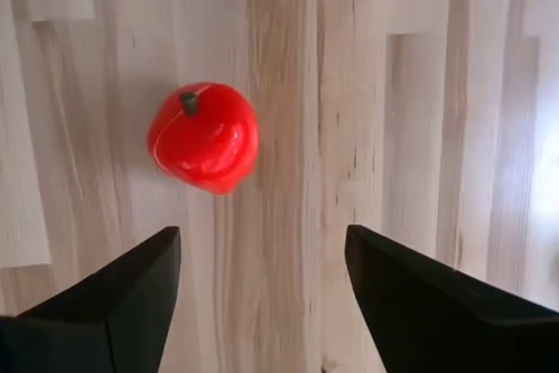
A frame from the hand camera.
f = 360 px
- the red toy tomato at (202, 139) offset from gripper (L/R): 0.025 m to the left
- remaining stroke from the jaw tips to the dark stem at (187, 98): 0.079 m
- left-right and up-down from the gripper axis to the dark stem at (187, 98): 0.032 m to the left, 0.031 m up
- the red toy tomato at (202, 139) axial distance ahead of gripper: 0.076 m
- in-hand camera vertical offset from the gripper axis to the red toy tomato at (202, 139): 0.012 m up
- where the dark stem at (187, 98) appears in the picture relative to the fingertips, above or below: above
